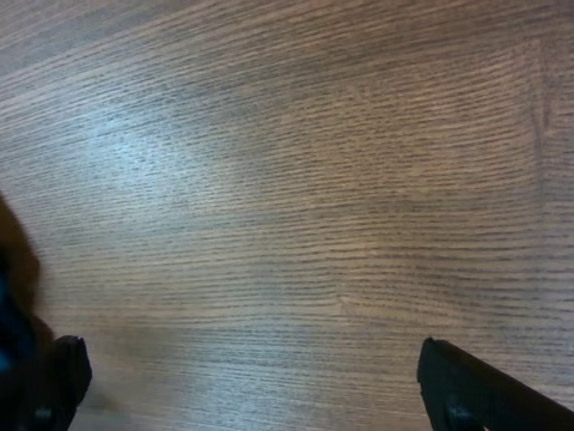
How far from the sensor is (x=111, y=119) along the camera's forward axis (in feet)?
0.622

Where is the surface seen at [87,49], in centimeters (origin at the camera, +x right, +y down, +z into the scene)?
(-10.0, -8.3, 18.5)

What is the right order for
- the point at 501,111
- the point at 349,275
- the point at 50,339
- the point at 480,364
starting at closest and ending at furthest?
the point at 480,364 → the point at 501,111 → the point at 349,275 → the point at 50,339

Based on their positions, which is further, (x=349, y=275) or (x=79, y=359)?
(x=349, y=275)

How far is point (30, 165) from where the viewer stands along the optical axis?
211 millimetres

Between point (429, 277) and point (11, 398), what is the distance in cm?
14.5

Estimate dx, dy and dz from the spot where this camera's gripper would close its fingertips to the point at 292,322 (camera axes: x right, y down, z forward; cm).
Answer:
(1.1, 1.6, 8.9)

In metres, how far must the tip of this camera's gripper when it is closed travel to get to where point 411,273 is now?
0.092

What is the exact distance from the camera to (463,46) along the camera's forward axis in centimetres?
14.3

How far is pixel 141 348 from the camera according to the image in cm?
21.4

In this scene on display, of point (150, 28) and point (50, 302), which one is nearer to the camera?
point (150, 28)

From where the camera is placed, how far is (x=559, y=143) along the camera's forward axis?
0.141 m

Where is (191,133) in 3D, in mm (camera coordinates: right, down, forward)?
(-45, -38, 179)

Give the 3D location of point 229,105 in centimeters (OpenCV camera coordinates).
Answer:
(-2.6, -4.9, 17.1)

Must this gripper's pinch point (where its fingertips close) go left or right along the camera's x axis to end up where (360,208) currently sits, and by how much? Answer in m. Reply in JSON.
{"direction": "right", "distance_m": 0.039}

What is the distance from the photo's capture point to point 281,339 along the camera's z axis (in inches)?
7.36

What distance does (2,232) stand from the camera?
0.750ft

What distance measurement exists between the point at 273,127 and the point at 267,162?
1.5cm

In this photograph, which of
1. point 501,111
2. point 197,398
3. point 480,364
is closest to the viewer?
point 480,364

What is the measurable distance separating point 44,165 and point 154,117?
8.0 cm

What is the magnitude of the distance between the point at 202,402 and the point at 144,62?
179 millimetres

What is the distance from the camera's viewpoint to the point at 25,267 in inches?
9.00

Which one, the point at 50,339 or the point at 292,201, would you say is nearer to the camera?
the point at 292,201

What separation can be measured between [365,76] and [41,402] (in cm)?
14.5

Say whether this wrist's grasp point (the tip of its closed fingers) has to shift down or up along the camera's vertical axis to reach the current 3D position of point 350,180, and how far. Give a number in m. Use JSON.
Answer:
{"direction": "up", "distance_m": 0.049}

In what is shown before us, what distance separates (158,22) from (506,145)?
0.504 feet

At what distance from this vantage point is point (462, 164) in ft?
0.493
